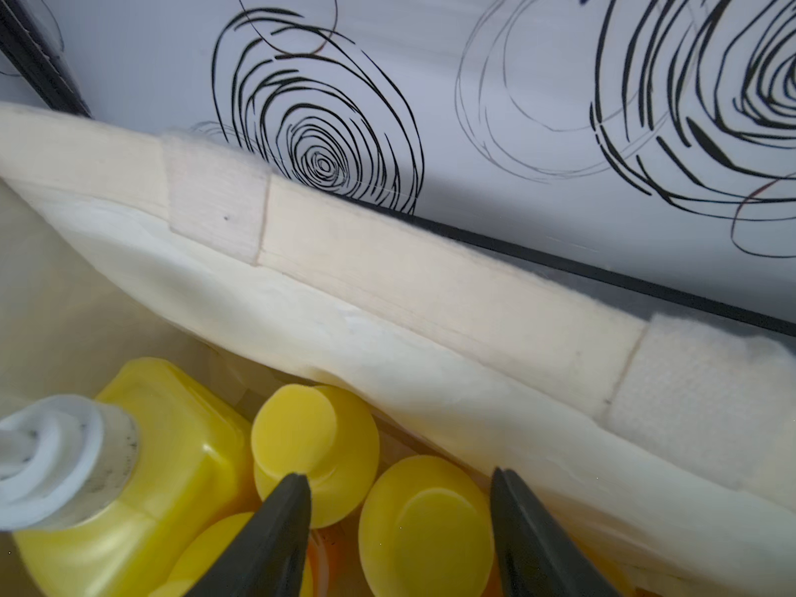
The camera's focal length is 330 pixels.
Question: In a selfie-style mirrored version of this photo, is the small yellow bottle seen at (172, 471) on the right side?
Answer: yes

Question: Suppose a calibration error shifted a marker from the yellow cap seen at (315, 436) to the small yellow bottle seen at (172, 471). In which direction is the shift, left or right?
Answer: left

